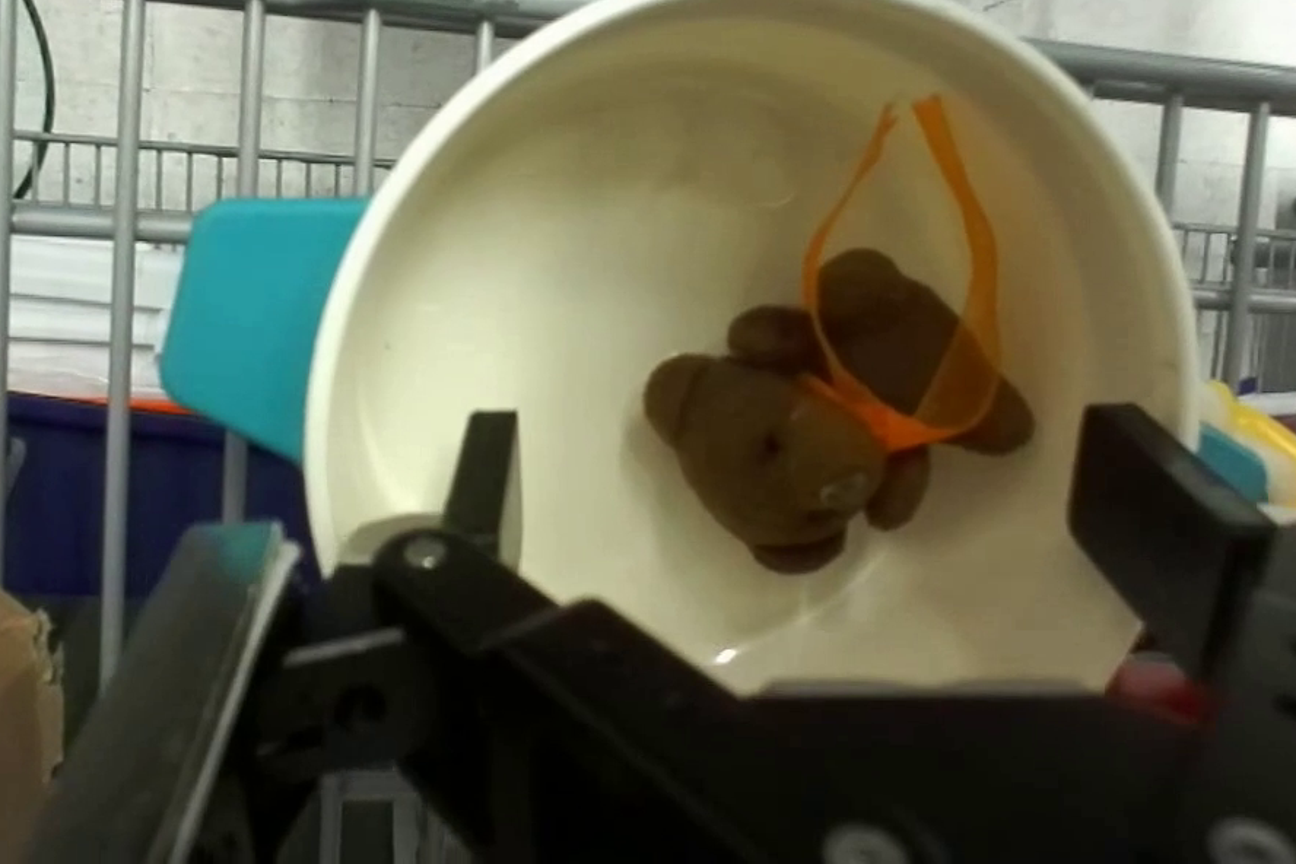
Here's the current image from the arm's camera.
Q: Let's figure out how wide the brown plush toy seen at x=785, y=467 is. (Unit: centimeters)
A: 2.7 cm
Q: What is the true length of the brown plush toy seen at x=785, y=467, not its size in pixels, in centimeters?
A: 4.6 cm
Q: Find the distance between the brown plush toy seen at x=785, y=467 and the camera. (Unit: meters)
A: 0.174 m
